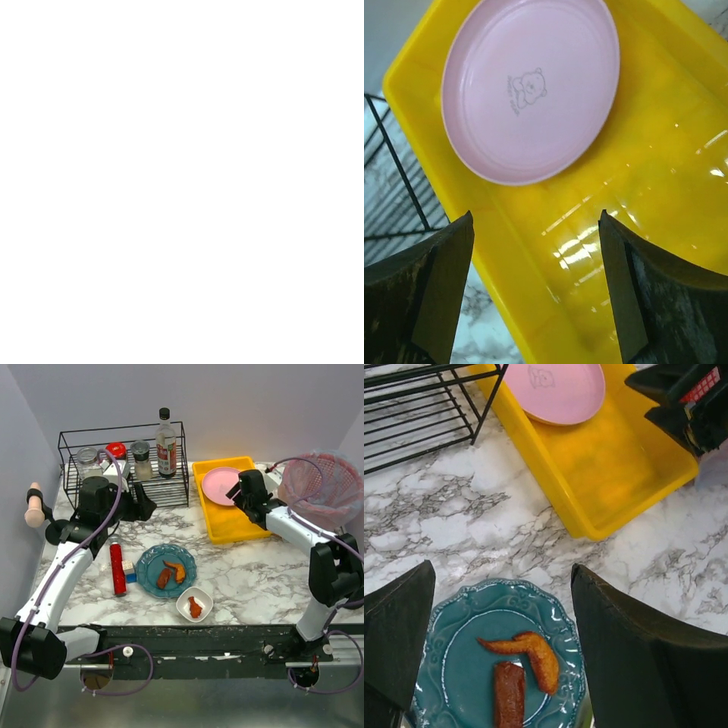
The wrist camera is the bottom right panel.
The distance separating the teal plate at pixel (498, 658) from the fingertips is 26cm.
